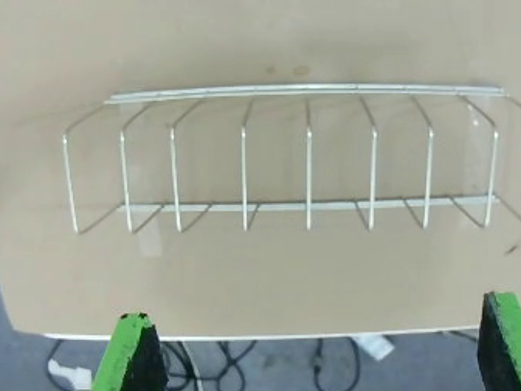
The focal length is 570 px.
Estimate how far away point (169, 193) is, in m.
0.43
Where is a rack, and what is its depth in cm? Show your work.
Position in the image: (313, 151)
Edges: (305, 84), (307, 228)
Span in the image = sqrt((307 - 305)^2 + (228 - 84)^2) = 144 px
True span ≈ 10.7 cm
Distance = focal length * true span / span in the image = 570 * 10.7 / 144 = 42.4 cm
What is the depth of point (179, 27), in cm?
39.2
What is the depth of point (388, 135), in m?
0.42
